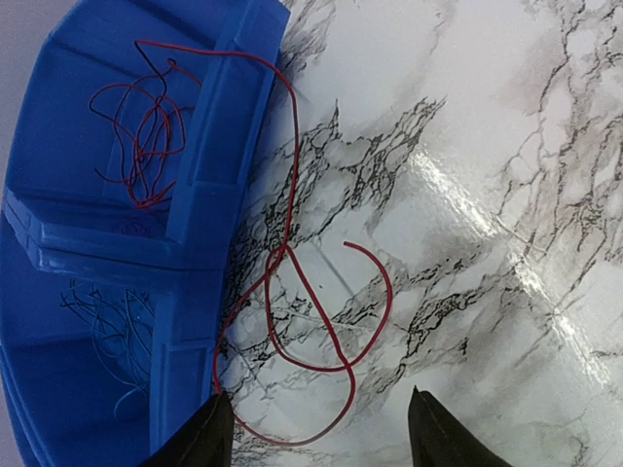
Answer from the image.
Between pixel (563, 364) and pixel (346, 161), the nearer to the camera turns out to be pixel (563, 364).
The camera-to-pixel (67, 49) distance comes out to 20 cm.
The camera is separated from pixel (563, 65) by 11 cm.
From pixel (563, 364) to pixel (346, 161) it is 14 cm.
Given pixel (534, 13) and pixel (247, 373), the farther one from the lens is pixel (247, 373).
